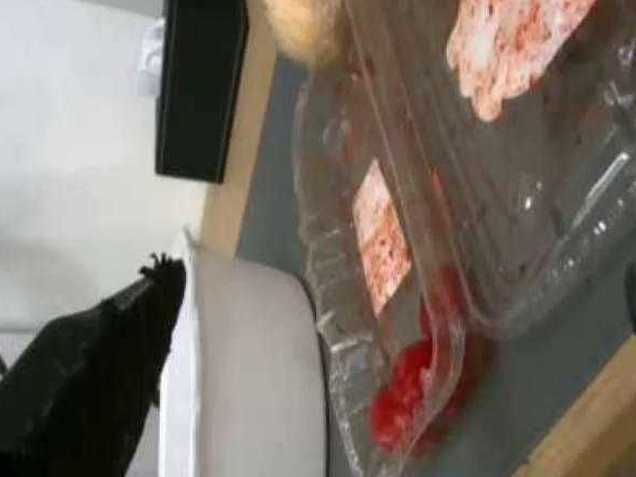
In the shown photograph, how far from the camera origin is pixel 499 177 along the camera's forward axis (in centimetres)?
20.5

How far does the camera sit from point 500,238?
20.1 cm

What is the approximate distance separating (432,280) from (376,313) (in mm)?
62

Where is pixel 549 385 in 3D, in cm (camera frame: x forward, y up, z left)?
(18.2, -4.0, -8.4)

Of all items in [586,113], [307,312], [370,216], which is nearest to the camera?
[586,113]

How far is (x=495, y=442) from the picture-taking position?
0.206 metres

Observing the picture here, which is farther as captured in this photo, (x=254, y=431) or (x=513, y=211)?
(x=254, y=431)

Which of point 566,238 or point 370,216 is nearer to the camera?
point 566,238

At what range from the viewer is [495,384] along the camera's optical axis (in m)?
0.208

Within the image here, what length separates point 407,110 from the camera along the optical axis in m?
0.259

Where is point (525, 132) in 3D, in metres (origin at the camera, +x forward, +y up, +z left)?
(0.195, 0.030, -0.079)

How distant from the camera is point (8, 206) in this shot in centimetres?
92.8

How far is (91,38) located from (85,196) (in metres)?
0.224

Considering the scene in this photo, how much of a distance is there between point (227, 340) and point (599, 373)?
0.229m

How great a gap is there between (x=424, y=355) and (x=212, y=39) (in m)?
0.561

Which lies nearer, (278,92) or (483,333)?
(483,333)

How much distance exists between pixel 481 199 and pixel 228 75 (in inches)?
22.46

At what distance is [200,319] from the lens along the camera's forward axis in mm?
334

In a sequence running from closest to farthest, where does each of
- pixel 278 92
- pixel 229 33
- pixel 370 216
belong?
pixel 370 216
pixel 278 92
pixel 229 33

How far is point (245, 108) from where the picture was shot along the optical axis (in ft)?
2.269

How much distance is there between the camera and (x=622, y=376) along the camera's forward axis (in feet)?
0.511

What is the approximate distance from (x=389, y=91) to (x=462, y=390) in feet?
0.392

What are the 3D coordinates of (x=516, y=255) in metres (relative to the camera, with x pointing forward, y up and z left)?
(0.194, -0.005, -0.076)
